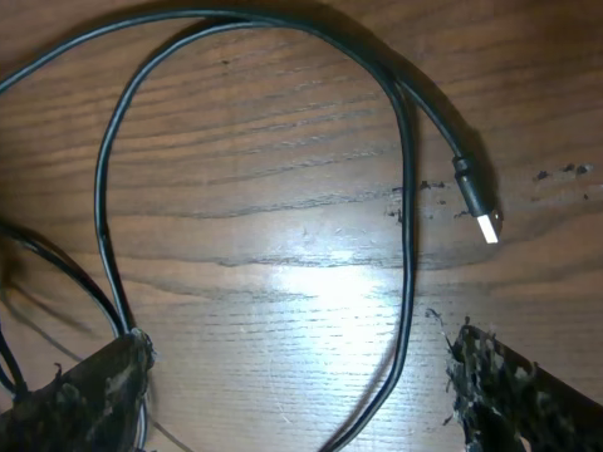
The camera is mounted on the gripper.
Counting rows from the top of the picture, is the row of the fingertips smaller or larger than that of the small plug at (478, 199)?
larger
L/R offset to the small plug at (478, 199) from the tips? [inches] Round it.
3 in right
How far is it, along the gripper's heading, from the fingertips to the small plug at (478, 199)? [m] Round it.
0.07 m
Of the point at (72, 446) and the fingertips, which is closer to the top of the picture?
the fingertips
